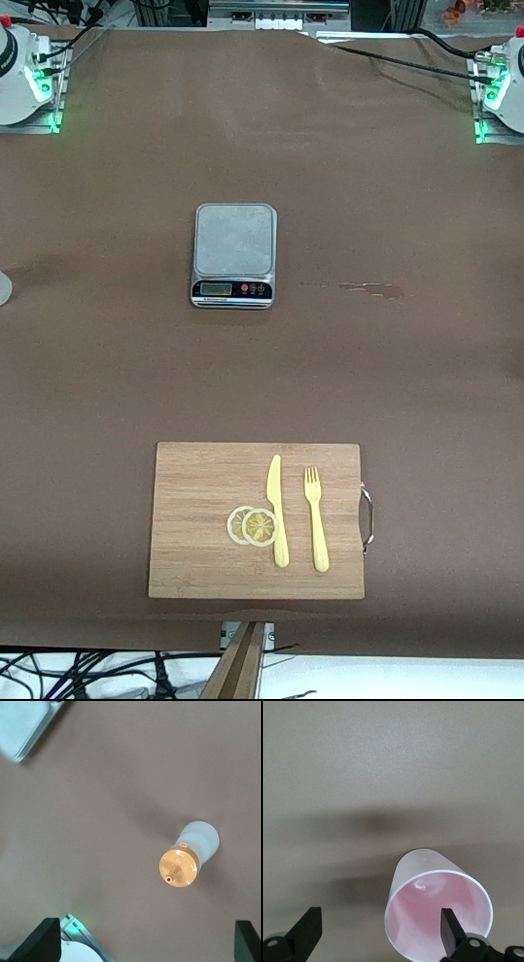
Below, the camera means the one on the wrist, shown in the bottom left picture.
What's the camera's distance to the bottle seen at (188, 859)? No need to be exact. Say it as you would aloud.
Thirty-nine centimetres
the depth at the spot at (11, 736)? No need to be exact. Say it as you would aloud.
Sixty-one centimetres
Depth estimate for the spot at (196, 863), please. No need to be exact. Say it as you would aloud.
Forty centimetres
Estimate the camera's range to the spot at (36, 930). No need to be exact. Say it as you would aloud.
Fourteen centimetres
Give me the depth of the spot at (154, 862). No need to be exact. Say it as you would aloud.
Fifty-nine centimetres
